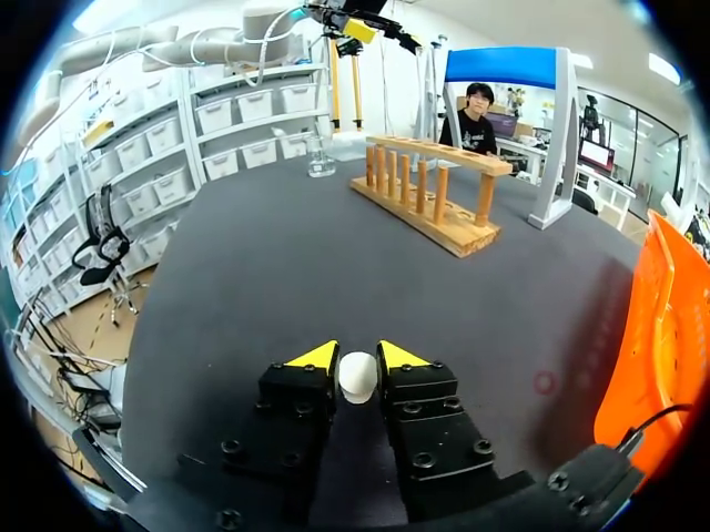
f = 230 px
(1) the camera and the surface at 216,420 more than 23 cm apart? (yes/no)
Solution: no
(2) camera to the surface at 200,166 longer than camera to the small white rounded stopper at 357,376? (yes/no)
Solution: yes
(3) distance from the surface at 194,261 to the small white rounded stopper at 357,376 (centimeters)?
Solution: approximately 24.9 cm
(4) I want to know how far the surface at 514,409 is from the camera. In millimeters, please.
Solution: approximately 86 mm
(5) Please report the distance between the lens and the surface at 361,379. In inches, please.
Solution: approximately 3.5 in
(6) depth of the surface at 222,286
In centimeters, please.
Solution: approximately 19.2 cm
